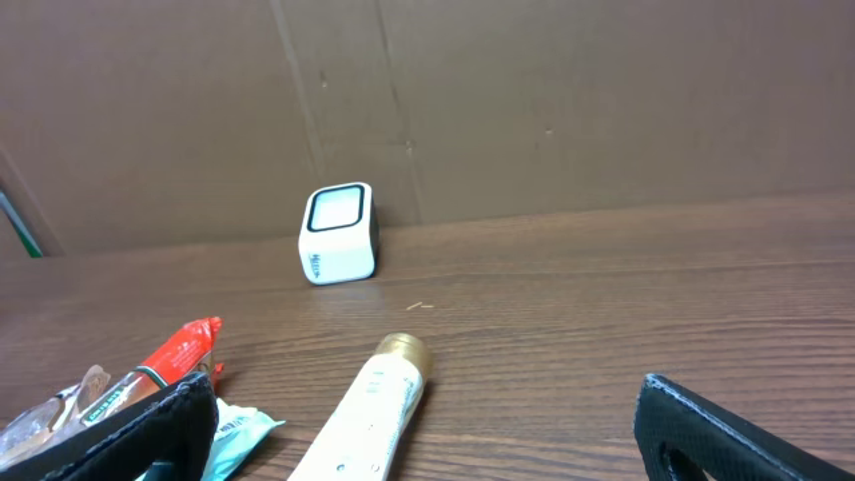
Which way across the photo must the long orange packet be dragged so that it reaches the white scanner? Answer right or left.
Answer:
right
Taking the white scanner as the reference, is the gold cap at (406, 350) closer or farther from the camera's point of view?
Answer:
closer
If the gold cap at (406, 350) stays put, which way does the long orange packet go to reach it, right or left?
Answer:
right
